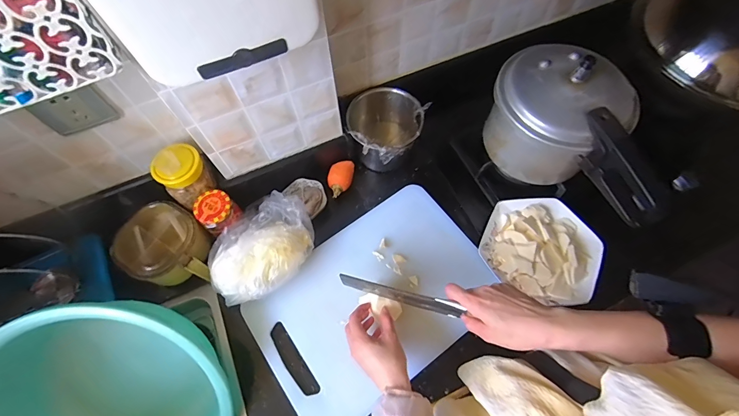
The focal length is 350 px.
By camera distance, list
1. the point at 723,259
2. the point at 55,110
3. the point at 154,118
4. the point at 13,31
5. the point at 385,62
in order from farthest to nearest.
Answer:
the point at 723,259
the point at 385,62
the point at 154,118
the point at 55,110
the point at 13,31

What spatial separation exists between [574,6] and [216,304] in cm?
104.4

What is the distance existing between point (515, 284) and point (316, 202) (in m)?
0.415

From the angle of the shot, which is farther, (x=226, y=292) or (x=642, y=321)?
(x=226, y=292)

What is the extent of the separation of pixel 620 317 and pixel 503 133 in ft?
1.098

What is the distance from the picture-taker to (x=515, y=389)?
0.428m

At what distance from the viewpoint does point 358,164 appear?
799mm

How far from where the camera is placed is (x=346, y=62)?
684 millimetres

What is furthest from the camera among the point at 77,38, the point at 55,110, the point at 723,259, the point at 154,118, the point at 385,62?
the point at 723,259

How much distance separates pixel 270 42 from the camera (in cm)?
38.5

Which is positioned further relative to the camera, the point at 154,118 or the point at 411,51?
the point at 411,51

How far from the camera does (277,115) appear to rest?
1.929 ft

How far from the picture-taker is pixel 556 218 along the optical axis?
70.0cm

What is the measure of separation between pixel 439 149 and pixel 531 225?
0.258 meters

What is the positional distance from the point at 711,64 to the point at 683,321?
22.29 inches

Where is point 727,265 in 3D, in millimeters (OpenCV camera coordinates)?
(1570, 250, 1544)

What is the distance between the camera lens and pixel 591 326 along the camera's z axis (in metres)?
0.395

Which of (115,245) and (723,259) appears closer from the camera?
(115,245)

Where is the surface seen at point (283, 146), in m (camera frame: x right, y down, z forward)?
(-0.160, -0.115, 0.657)

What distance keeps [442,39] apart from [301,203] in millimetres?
449

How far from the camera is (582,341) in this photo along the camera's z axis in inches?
15.54

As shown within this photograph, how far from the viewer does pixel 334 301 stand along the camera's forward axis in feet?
2.158

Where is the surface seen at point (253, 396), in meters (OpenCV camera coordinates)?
(-0.201, 0.326, 0.609)
